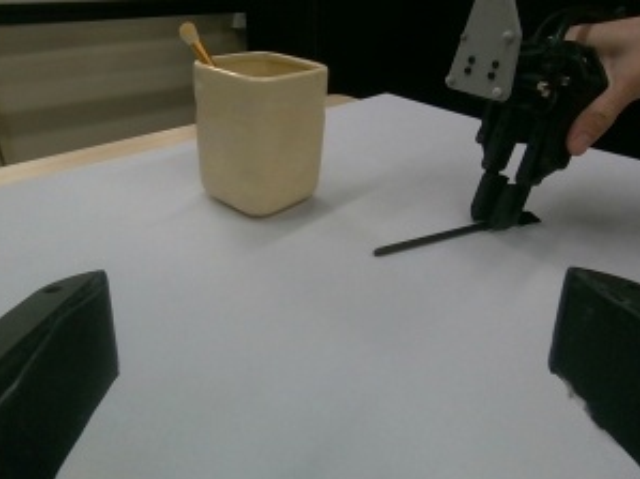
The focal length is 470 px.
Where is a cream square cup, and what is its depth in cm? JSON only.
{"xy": [262, 90], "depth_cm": 31.4}
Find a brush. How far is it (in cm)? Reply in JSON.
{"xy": [187, 28], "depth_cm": 33.7}
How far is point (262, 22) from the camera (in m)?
1.345
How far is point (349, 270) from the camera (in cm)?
32.1
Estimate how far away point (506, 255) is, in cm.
34.6
